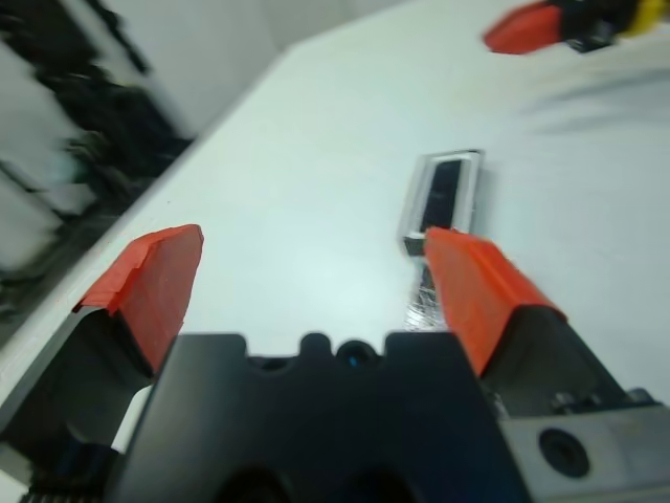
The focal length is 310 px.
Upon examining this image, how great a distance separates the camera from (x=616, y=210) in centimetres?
20.8

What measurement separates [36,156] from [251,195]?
101.08 inches

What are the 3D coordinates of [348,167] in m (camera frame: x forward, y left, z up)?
(0.371, -0.037, 0.115)

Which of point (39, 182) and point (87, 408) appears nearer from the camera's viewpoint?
point (87, 408)

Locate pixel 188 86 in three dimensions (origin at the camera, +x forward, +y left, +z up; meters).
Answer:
(2.531, 1.026, 1.434)

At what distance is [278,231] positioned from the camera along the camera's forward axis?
35.3 centimetres

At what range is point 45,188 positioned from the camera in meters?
2.20

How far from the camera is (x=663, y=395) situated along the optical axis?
14.4cm

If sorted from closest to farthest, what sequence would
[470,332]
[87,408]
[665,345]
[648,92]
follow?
1. [87,408]
2. [470,332]
3. [665,345]
4. [648,92]

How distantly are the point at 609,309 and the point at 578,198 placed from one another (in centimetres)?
9.0

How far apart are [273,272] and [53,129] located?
106.01 inches

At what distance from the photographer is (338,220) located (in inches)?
12.65

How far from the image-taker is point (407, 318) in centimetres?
22.5

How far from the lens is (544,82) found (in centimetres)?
31.5

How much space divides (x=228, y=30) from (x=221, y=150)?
8.866 ft

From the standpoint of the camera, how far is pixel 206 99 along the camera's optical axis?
8.707ft

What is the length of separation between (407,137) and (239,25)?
119.29 inches

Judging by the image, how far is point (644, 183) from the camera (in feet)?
0.69

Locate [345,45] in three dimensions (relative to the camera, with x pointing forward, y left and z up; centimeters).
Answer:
(62.7, -5.9, 43.7)

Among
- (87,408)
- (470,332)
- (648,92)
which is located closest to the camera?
(87,408)

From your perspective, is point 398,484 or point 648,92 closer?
point 398,484

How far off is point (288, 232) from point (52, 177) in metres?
2.67

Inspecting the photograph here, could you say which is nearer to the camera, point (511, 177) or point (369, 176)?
point (511, 177)
